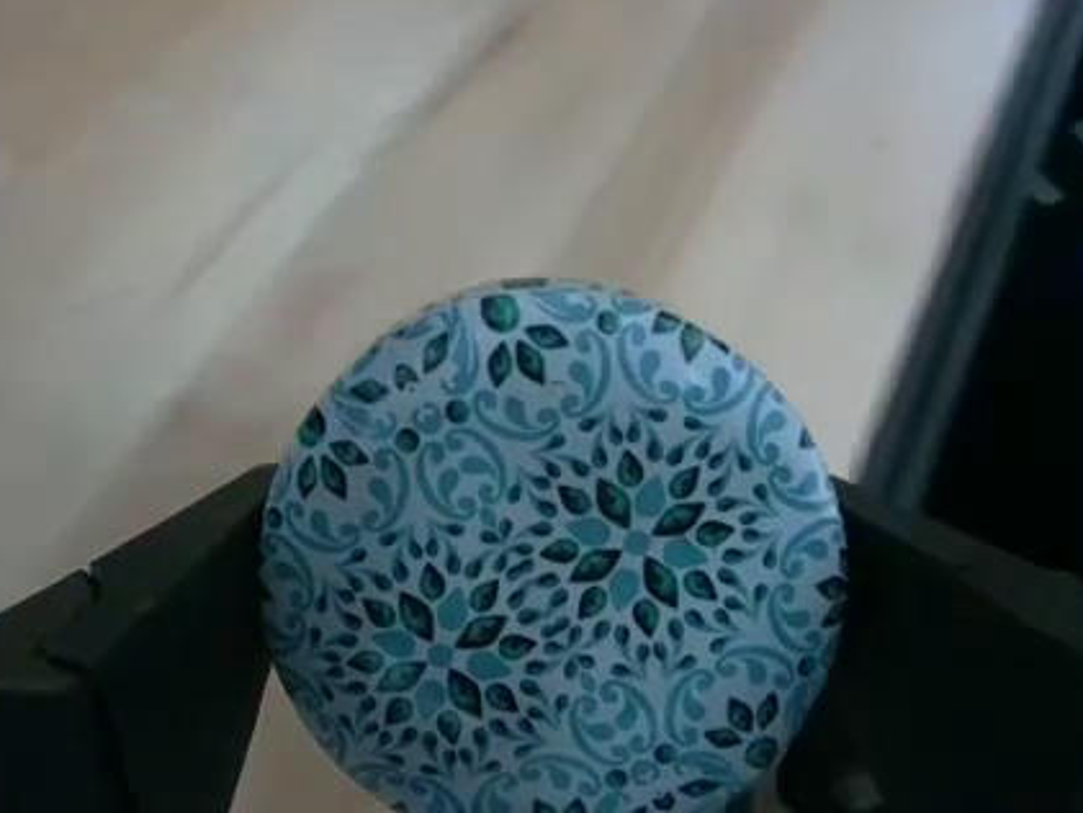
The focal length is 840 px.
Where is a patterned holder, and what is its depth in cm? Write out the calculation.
Pixel: (556, 577)
Opposite edges: (263, 546), (842, 546)
Span in pixels = 842 - 263 = 579 px
True span ≈ 6.0 cm
Depth = focal length * true span / span in pixels = 840 * 6.0 / 579 = 8.7 cm
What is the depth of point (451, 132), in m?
0.19
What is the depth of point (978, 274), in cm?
25.1
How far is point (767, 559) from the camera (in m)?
0.08
